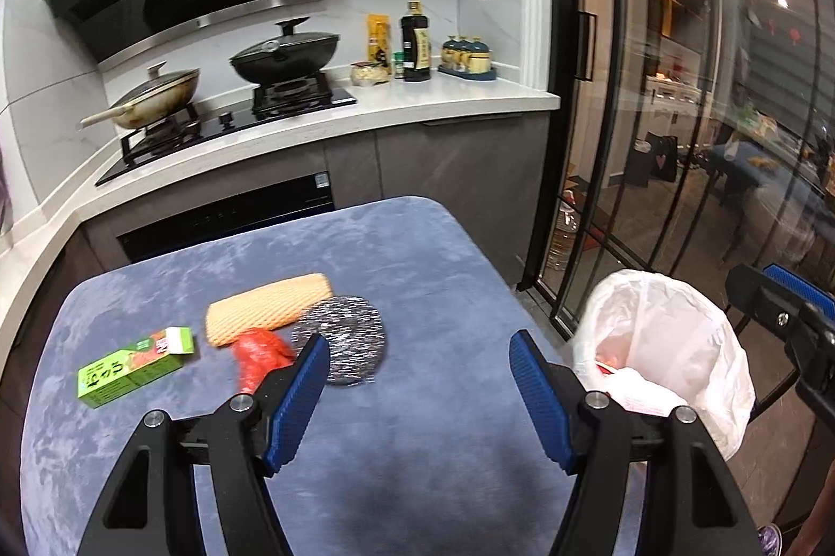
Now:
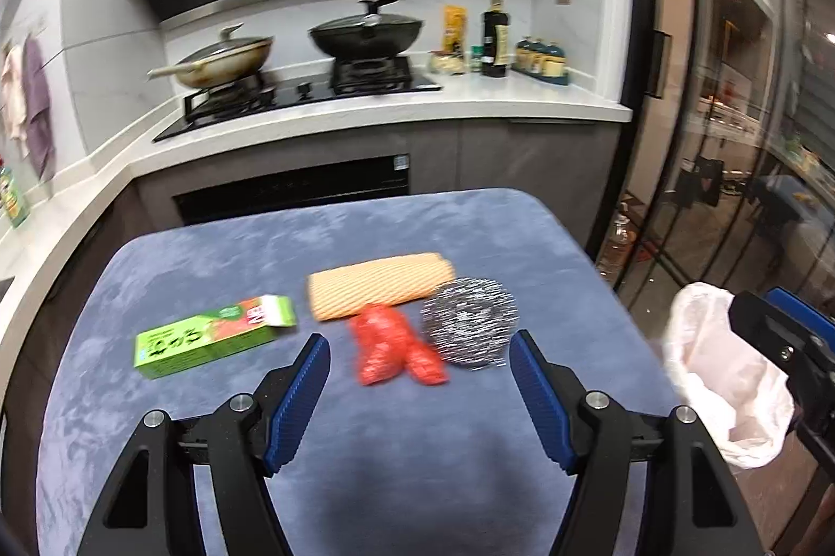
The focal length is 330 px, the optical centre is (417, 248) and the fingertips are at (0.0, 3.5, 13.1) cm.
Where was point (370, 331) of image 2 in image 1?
[244, 355]
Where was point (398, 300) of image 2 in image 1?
[278, 323]
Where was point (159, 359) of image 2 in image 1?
[94, 390]
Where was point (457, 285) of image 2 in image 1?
[322, 306]
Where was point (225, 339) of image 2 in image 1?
[139, 368]
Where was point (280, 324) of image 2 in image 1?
[181, 352]
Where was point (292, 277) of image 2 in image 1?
[199, 308]
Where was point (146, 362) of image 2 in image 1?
[85, 393]
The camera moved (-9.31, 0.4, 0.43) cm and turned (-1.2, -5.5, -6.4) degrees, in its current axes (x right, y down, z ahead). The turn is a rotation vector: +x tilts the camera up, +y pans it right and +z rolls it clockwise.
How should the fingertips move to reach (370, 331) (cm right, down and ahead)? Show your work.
In image 1: (244, 355)
Lens distortion: too large to triangulate
Depth by eye: about 24.3 cm
Right of the camera: about -3.6 cm
Down from the camera: about 6.3 cm
From the fingertips = (right, down, depth) - fingertips = (-3.6, 6.3, 24.3) - (0.0, 3.5, 13.1) = (-3.6, 2.8, 11.2) cm
Between the fingers? no
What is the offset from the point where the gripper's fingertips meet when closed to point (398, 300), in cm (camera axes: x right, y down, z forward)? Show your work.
In image 1: (278, 323)
Lens distortion: too large to triangulate
Depth by eye: about 30.1 cm
Right of the camera = (x - centre x) * depth / focal length = (398 - 417) * 30.1 / 330 = -1.7 cm
Down from the camera = (y - centre y) * depth / focal length = (300 - 248) * 30.1 / 330 = 4.7 cm
From the fingertips = (right, down, depth) - fingertips = (-1.7, 4.7, 30.1) - (0.0, 3.5, 13.1) = (-1.7, 1.2, 17.0) cm
Between the fingers? no
